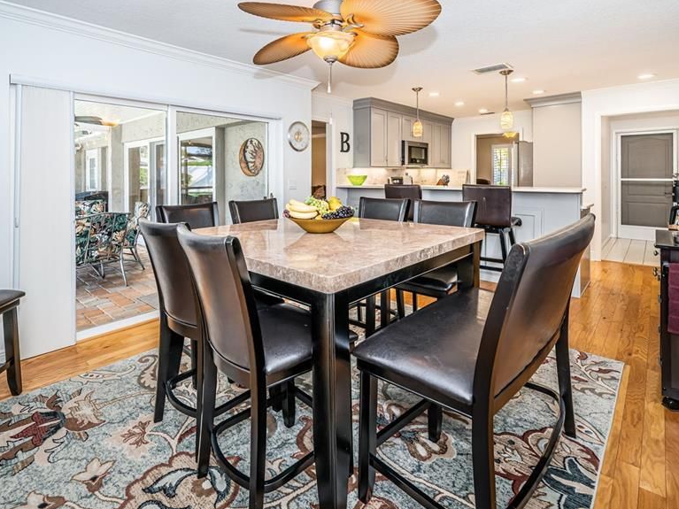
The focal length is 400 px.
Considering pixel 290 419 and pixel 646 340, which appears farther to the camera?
pixel 646 340

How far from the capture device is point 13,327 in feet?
6.81

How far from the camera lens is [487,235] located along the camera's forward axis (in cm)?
451

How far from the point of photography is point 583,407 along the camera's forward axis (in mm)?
2121

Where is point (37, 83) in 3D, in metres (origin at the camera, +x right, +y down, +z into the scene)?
(-2.01, -1.14, 2.51)

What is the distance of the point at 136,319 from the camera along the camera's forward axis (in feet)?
10.9

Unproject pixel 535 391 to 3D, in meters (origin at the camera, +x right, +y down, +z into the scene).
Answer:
(1.05, 0.74, 2.29)

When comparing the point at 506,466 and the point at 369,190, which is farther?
the point at 369,190

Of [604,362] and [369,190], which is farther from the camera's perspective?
[369,190]

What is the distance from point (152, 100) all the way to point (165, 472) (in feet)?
9.24

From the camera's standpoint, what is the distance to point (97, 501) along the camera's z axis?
1.43 meters

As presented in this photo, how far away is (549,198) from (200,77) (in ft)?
11.7

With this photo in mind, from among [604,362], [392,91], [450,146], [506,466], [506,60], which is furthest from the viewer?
[450,146]

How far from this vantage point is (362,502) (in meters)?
1.46

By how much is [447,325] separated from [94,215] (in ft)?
9.82

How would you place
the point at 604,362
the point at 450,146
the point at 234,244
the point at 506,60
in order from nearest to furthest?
the point at 234,244
the point at 604,362
the point at 506,60
the point at 450,146

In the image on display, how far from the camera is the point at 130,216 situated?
11.2 feet

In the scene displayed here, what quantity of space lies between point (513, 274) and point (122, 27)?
3268 millimetres

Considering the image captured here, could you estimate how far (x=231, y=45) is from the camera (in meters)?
3.32

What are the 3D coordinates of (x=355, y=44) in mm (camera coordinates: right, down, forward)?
(85, -1195, 2272)

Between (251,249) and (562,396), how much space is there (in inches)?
54.0

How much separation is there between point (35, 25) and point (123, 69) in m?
0.60

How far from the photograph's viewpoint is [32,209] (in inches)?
102
